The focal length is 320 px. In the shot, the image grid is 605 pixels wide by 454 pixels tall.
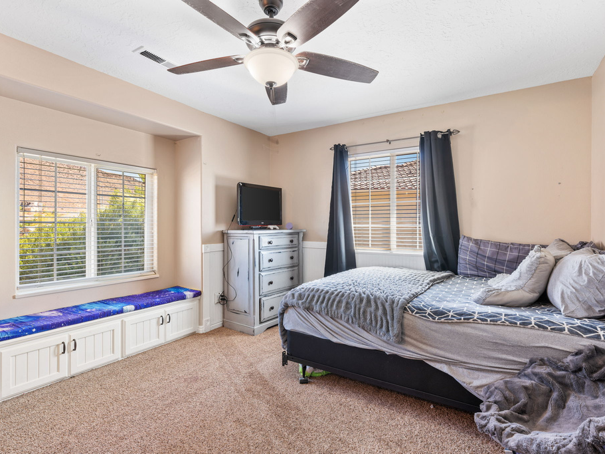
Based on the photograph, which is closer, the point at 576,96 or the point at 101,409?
the point at 101,409

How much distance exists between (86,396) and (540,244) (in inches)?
156

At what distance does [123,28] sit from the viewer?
2.13 m

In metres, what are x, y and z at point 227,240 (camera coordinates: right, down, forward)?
(-0.91, 0.16, 3.84)

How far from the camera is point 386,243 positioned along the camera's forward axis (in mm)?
3816

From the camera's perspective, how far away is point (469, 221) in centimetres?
329

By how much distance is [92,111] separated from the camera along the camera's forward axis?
2881 millimetres

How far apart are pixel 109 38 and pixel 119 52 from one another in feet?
0.54

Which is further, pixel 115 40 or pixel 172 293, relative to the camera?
pixel 172 293

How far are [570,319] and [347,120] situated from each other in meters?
3.07

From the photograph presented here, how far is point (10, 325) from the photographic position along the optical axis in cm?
237

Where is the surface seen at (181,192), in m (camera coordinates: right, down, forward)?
(-1.45, -0.41, 3.83)

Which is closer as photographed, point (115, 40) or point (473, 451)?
point (473, 451)

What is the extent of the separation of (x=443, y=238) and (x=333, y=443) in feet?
7.51

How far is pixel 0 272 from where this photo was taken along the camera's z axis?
2.56 m

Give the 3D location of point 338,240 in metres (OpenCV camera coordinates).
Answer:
(0.45, 0.17, 3.94)

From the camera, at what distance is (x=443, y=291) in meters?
2.44

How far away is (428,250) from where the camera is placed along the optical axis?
3378 mm

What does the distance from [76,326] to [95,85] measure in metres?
2.01

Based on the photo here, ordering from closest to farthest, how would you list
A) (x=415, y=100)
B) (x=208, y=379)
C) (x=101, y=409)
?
(x=101, y=409), (x=208, y=379), (x=415, y=100)

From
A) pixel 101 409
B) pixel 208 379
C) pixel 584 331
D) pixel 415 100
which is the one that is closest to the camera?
pixel 584 331

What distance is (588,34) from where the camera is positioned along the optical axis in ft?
7.08

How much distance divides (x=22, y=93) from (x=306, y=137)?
2.93 meters
